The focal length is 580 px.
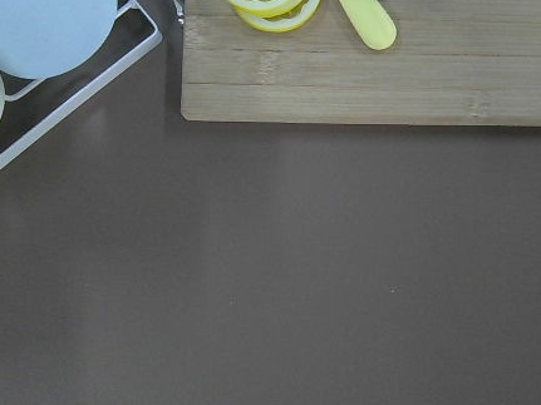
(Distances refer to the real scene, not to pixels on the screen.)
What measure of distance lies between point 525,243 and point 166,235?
0.23 m

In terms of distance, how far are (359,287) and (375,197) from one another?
0.189 feet

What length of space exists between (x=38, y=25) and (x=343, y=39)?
0.18 metres

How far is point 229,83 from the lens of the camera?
14.29 inches

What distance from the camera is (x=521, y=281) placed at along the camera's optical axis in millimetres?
360

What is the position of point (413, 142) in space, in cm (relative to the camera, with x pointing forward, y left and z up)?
(37.0, -9.2, 3.9)

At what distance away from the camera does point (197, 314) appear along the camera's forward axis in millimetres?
366

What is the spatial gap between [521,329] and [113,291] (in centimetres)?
25.4

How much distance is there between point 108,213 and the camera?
14.71 inches

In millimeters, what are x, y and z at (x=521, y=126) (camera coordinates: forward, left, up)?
(368, -163, 50)

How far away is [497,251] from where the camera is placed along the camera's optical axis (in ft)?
1.19

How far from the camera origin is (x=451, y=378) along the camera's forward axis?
1.169 ft

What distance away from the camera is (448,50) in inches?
14.11

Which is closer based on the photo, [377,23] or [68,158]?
[377,23]

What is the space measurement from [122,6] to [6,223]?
0.505 feet

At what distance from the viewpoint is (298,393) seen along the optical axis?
35.9cm

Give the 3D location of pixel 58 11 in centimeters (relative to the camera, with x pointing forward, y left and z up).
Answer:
(26.9, 9.6, 8.7)

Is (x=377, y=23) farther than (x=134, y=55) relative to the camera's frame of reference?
No

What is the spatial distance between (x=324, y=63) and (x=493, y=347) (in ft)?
0.68

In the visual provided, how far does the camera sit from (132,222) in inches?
14.67
